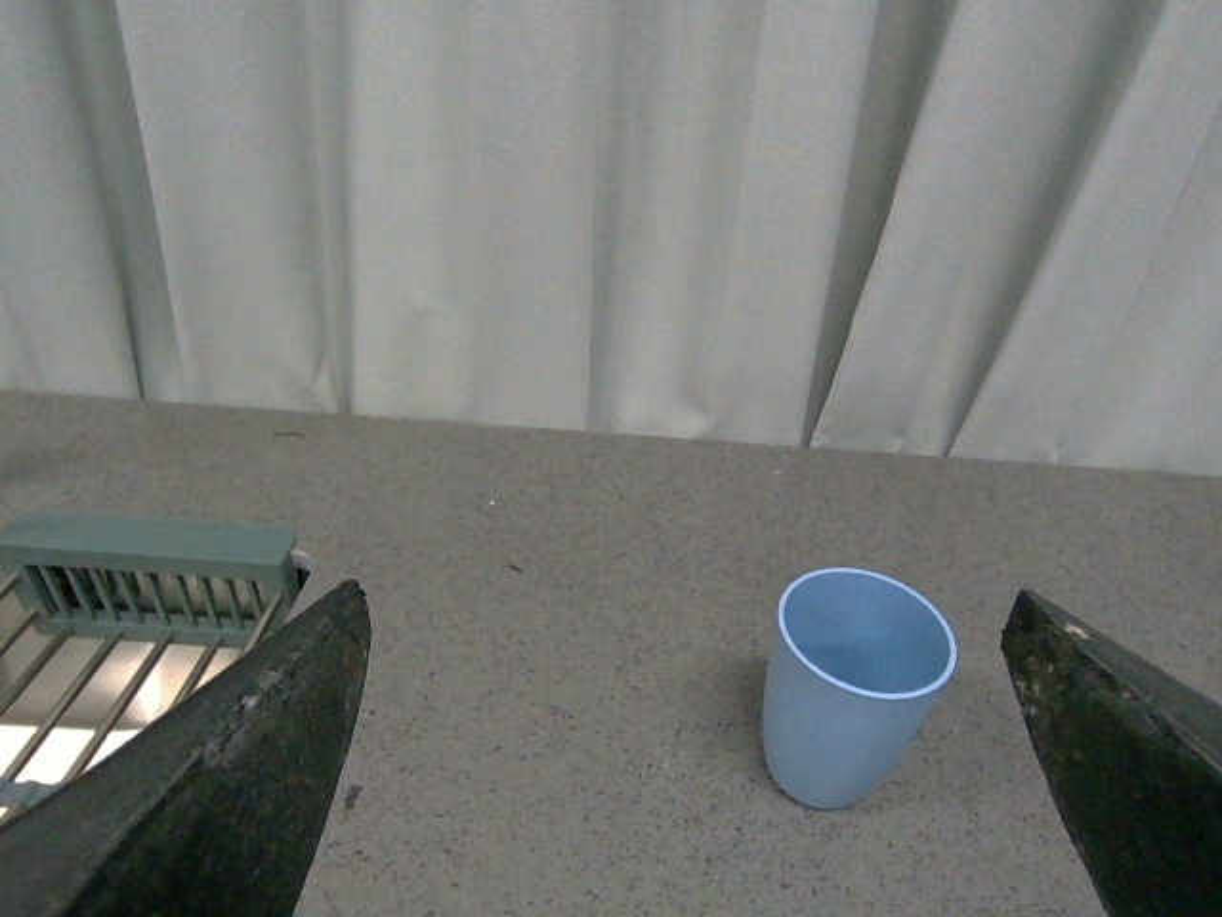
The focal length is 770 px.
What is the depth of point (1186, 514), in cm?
62.4
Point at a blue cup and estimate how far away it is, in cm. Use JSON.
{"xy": [863, 658], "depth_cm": 38.4}
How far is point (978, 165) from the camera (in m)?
0.532
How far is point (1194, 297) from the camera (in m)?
0.584
